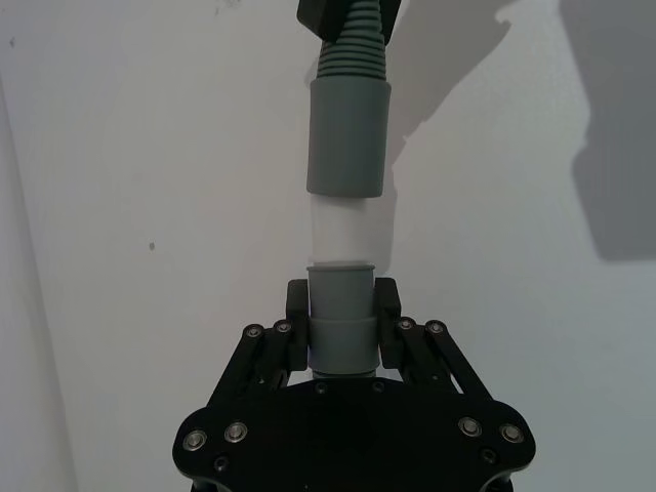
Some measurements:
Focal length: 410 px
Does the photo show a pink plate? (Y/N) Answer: N
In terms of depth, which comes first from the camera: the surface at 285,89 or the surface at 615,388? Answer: the surface at 615,388
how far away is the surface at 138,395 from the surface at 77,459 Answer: 8.3 centimeters
